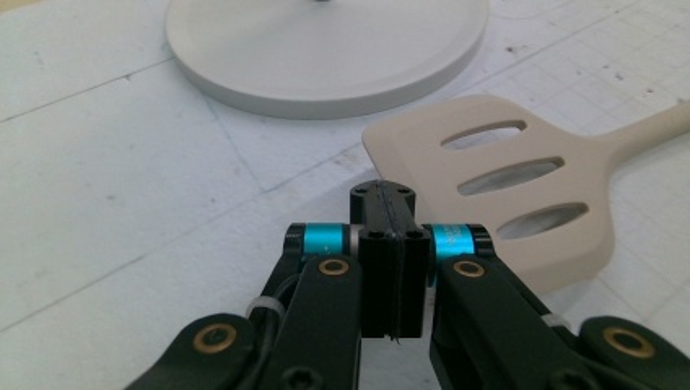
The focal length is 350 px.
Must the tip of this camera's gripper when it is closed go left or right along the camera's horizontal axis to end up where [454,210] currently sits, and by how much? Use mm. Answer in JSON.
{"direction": "right", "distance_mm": 30}

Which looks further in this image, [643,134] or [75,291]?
[643,134]

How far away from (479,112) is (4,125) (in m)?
0.26

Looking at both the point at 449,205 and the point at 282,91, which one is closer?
the point at 449,205

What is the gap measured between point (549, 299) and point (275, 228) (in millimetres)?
106

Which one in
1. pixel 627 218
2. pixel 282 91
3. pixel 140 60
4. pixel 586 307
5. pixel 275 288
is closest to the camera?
pixel 275 288

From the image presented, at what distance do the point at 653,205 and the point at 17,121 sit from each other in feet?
1.06

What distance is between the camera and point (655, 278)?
13.3cm

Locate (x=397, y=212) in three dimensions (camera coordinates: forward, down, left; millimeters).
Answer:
(90, 4, -13)

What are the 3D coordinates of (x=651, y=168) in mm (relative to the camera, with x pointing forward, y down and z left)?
(160, -12, -140)

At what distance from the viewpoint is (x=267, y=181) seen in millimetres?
166

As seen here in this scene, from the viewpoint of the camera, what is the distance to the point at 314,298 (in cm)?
6.2

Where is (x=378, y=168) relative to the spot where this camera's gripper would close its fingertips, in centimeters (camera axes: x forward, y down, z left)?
(2.6, -1.8, -0.3)

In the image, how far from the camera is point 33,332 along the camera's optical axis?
13.3 cm

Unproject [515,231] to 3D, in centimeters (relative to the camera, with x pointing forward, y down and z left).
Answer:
(13.6, 1.4, -6.5)

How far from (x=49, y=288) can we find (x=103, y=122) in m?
0.10

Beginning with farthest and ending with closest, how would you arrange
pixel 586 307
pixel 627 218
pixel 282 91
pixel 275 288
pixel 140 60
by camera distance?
1. pixel 140 60
2. pixel 282 91
3. pixel 627 218
4. pixel 586 307
5. pixel 275 288

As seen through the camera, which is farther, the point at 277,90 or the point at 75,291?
the point at 277,90

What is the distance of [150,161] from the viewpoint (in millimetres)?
176

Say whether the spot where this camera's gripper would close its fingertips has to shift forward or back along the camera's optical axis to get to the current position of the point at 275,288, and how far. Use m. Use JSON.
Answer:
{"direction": "back", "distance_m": 0.039}

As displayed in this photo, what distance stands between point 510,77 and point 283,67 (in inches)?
5.01

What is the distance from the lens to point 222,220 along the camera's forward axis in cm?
15.6

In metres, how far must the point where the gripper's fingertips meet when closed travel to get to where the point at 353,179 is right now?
0.05

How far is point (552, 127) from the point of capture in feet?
0.53

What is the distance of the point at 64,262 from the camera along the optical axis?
148mm

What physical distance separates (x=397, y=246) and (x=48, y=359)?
138 mm

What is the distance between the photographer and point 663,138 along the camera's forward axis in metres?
0.17
